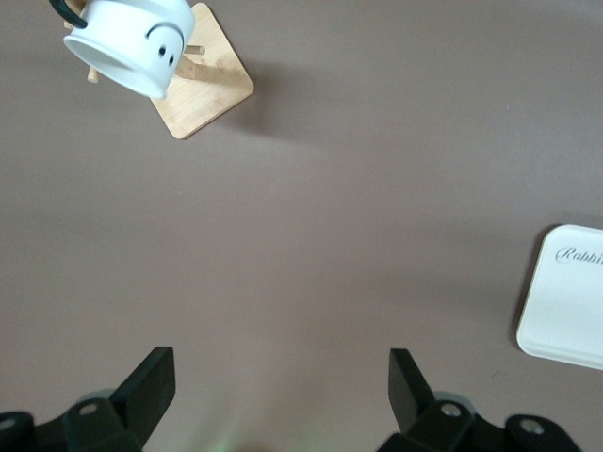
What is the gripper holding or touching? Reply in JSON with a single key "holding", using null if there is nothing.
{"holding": null}
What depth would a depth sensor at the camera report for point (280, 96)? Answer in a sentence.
Its depth is about 23.1in.
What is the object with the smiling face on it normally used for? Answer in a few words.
drinking beverages
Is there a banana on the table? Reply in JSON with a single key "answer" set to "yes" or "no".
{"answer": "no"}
